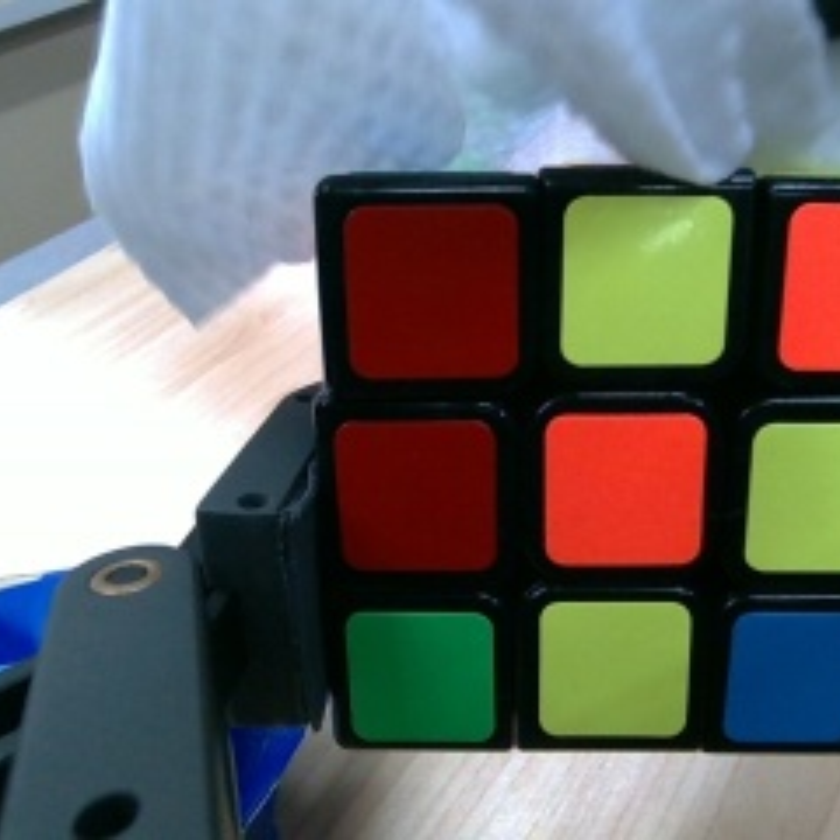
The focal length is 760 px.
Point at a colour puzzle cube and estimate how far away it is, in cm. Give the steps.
Position in the image: (638, 348)
Edge pixels: (634, 746), (640, 172)
Size in pixels = sqrt((640 - 634)^2 + (746 - 172)^2) = 574 px
Actual size ≈ 6.0 cm
Distance from the camera = focal length * actual size / size in pixels = 760 * 6.0 / 574 = 7.9 cm
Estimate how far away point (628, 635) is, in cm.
7.9
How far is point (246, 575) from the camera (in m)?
0.071
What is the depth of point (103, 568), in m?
0.071
